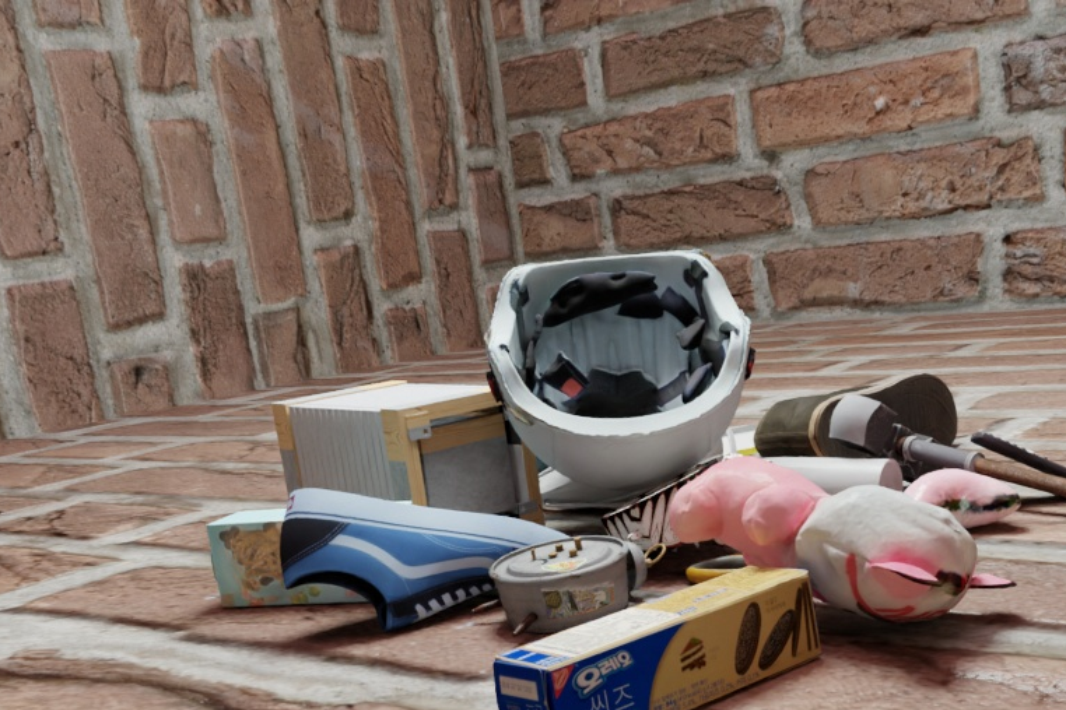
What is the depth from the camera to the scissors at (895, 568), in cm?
98.3
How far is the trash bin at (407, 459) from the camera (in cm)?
128.3
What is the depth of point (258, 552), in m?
1.05
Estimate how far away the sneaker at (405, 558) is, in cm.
100.4
